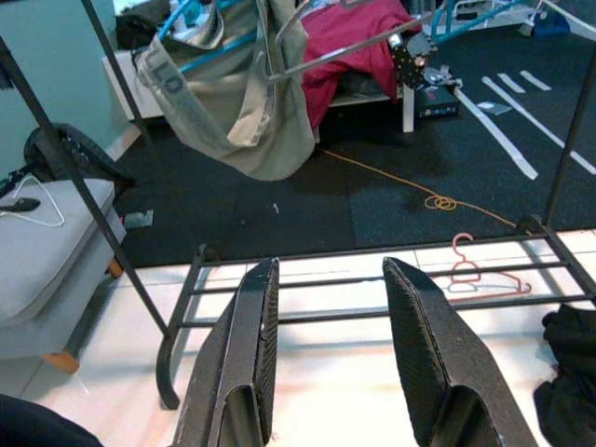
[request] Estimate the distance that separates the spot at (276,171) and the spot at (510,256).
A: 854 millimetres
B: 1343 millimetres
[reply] A
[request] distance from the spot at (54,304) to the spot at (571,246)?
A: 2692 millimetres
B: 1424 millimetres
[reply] B
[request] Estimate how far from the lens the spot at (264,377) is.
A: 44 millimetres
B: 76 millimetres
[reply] B
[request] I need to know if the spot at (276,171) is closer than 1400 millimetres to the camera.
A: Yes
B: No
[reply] A
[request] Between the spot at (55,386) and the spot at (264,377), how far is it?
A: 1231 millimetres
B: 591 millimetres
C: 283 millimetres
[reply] A
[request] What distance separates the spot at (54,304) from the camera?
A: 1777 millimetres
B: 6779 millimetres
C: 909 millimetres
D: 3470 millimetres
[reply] C
